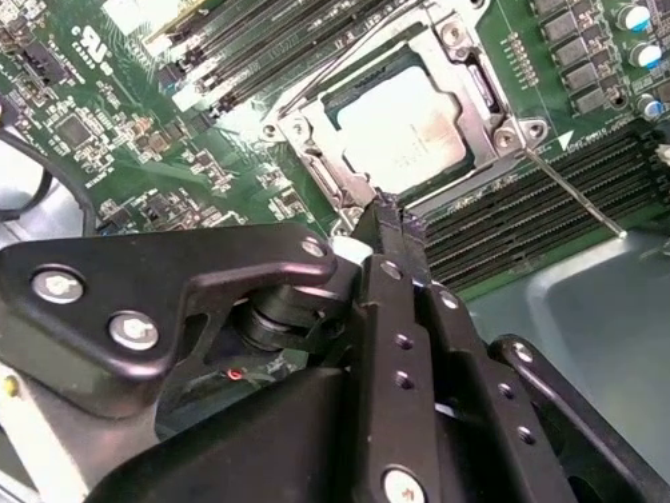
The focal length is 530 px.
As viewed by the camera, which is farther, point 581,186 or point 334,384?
point 581,186

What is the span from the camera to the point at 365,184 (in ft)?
0.737

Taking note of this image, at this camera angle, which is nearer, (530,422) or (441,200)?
(530,422)

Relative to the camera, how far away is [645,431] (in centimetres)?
16.0

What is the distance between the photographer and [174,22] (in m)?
0.205

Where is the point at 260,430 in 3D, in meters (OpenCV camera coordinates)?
(-0.010, 0.024, 0.070)

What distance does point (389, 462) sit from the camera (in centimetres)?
6.4

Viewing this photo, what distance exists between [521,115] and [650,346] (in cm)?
10.0

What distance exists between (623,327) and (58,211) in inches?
10.37

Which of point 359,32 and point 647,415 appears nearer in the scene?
point 647,415

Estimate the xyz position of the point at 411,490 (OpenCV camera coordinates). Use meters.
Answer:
(0.009, 0.029, 0.062)

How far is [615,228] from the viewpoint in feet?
0.757

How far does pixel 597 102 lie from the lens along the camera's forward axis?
20.0 cm

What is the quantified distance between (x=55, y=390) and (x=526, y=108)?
0.641 ft

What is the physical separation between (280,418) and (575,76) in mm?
180

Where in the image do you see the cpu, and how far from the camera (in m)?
(402, 128), 0.210 m

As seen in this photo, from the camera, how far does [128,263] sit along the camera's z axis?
82mm

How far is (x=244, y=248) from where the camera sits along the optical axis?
101 mm
